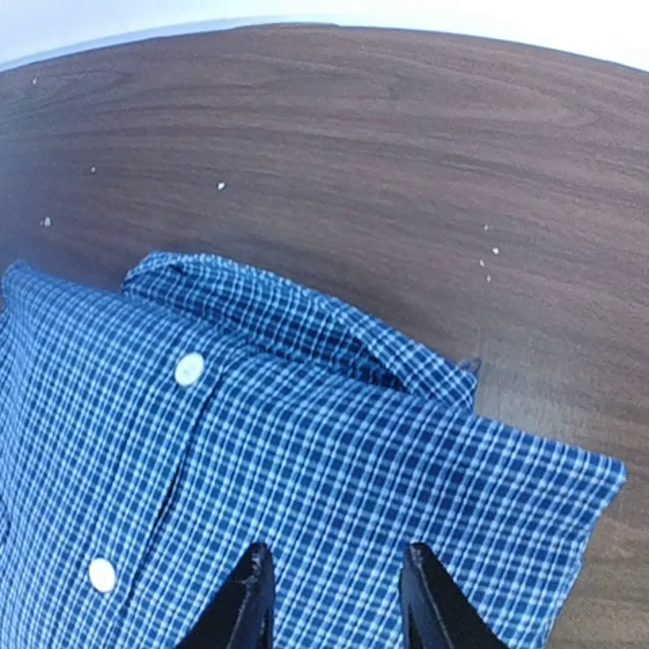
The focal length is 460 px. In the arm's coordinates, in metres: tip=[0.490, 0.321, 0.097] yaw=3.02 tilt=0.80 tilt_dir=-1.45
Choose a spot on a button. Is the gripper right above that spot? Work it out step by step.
Button: pixel (102, 573)
Where the gripper would land: (371, 543)
Gap right in the image ≈ -0.100 m
Gap up in the image ≈ -0.020 m
Image right, in the arm's axes = (cos(yaw), sin(yaw)) = (cos(3.02), sin(3.02)) = (-0.993, 0.121)
Image up, in the arm's axes = (-sin(yaw), cos(yaw)) = (-0.121, -0.993)
Move = gap right * image right + gap up * image up = -0.100 * (-0.993, 0.121) + (-0.020) * (-0.121, -0.993) = (0.102, 0.008) m
Goal = tip + move = (0.490, 0.321) + (0.102, 0.008) = (0.592, 0.329) m
Distance to move = sqrt(0.102^2 + 0.008^2) = 0.102 m
Lined up (within 0.02 m)? 0.102 >= 0.02, so no
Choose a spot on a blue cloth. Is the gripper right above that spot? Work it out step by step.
Blue cloth: pixel (327, 440)
Where the gripper would land: (371, 543)
Gap right in the image ≈ -0.013 m
Gap up in the image ≈ 0.034 m
Image right, in the arm's axes = (cos(yaw), sin(yaw)) = (cos(3.02), sin(3.02)) = (-0.993, 0.121)
Image up, in the arm's axes = (-sin(yaw), cos(yaw)) = (-0.121, -0.993)
Move = gap right * image right + gap up * image up = -0.013 * (-0.993, 0.121) + 0.034 * (-0.121, -0.993) = (0.009, -0.035) m
Goal = tip + move = (0.490, 0.321) + (0.009, -0.035) = (0.499, 0.286) m
Distance to move = sqrt(0.009^2 + (-0.035)^2) = 0.036 m
Lined up (within 0.02 m)? 0.036 >= 0.02, so no
